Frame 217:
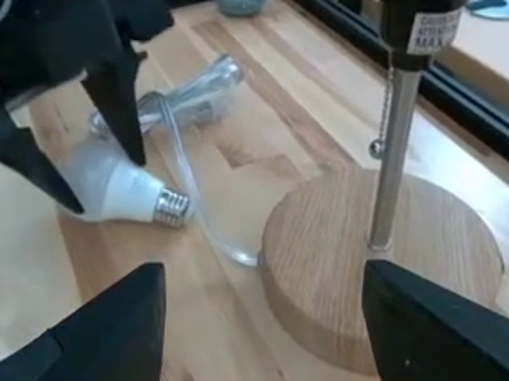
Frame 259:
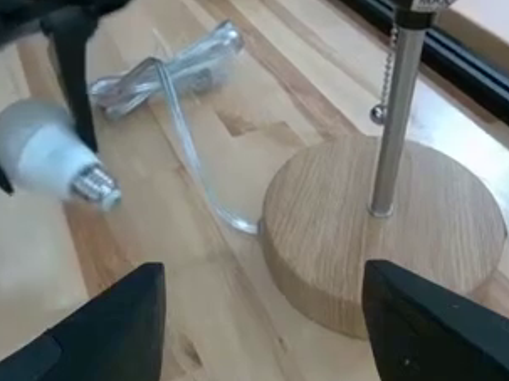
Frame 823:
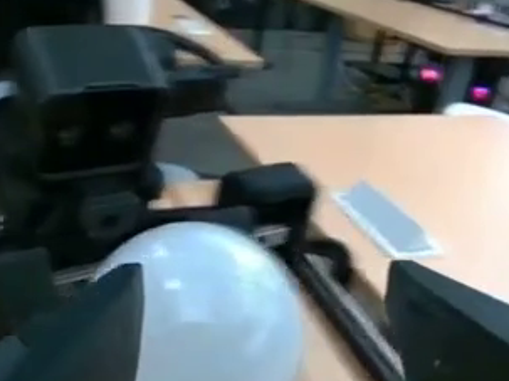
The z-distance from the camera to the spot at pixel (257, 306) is 5.2 inches.
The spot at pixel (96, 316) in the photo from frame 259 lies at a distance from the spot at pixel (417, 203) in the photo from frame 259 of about 10.7 inches.
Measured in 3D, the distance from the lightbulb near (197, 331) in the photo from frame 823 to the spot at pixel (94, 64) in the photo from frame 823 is 4.3 inches.
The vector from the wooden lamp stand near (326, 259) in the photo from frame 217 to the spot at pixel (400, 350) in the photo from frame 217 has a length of 8.8 inches.
